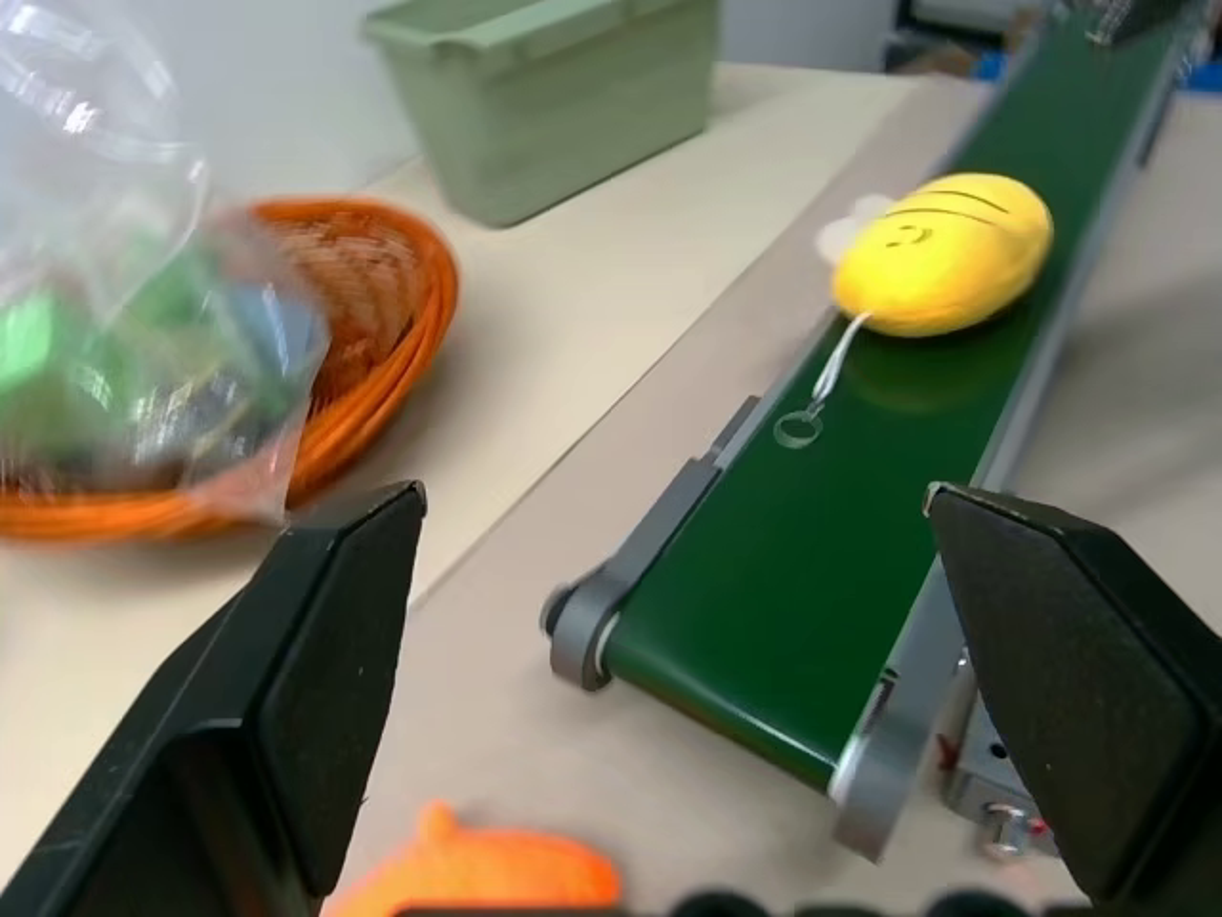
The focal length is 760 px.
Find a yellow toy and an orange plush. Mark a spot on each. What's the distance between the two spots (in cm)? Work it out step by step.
Yellow toy: pixel (951, 253), depth ≈ 29.5 cm
Orange plush: pixel (455, 868), depth ≈ 21.9 cm
Difference in the image plane ≈ 27.0 cm
Depth difference = 29.5 − 21.9 = 7.6 cm
Straight-line distance = √(difference in the image plane² + depth difference²) = √(27.0² + 7.6²) = 28.0 cm
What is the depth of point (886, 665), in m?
0.218
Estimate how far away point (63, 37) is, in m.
0.292
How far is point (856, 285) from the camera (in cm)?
31.7
